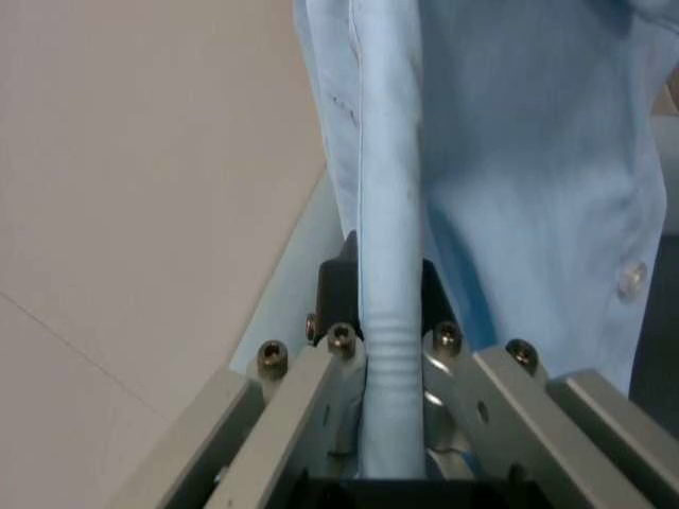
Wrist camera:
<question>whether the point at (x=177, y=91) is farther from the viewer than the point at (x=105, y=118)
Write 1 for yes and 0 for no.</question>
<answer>1</answer>
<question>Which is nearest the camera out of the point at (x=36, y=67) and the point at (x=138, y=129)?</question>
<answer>The point at (x=36, y=67).</answer>
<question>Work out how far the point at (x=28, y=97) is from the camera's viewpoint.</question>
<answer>It's roughly 16.4 inches from the lens.</answer>
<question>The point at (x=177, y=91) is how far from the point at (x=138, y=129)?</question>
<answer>Somewhere around 3.3 inches.</answer>
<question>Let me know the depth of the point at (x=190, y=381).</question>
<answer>21.6 inches.</answer>
